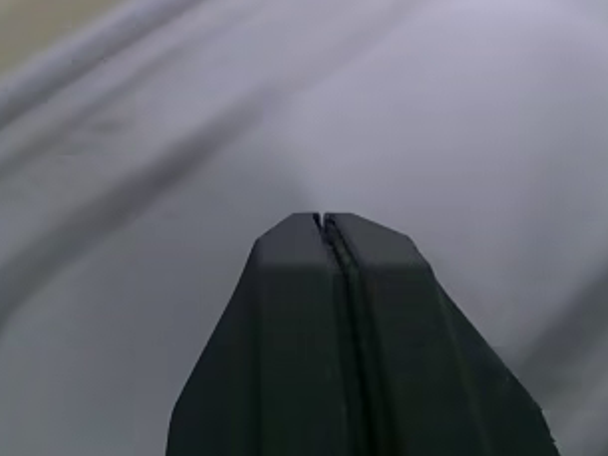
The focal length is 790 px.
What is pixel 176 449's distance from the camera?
0.066 metres

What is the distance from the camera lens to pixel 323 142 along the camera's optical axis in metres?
0.107

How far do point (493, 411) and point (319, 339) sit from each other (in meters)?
0.015

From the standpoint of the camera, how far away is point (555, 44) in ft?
0.384

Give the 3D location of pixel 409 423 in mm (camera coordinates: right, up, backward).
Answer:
(8, -15, -62)

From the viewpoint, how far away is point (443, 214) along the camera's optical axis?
0.351 ft

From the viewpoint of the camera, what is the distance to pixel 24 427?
9.0 cm

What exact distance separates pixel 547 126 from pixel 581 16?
0.063 feet

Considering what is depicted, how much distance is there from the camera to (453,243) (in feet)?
0.347

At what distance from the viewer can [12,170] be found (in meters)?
0.098

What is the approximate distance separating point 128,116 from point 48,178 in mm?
13

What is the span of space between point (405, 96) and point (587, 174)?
0.090 feet

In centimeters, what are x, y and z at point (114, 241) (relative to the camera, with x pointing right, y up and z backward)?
(-2.4, -0.2, -9.8)

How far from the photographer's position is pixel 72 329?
94 millimetres

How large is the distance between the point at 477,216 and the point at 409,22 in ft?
0.098

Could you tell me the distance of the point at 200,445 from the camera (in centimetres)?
6.4

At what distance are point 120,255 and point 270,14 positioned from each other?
40 millimetres

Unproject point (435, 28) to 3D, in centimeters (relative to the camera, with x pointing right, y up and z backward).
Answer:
(1.9, 2.9, -11.5)
